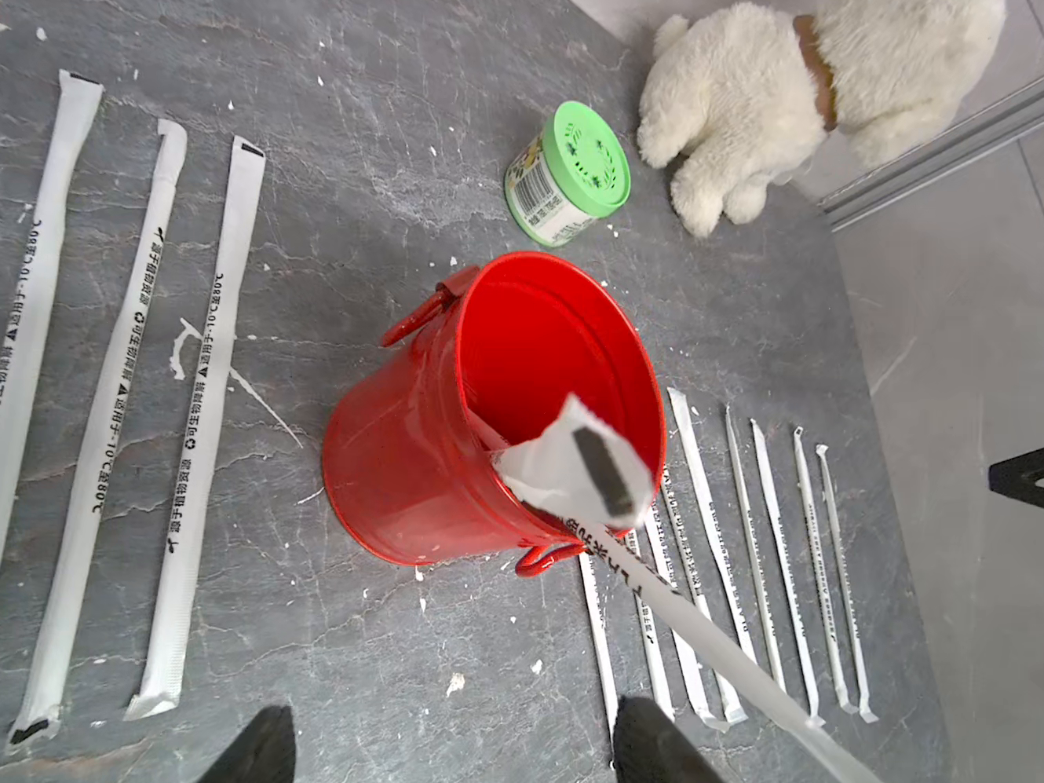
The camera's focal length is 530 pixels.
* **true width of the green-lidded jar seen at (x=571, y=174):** 8 cm.
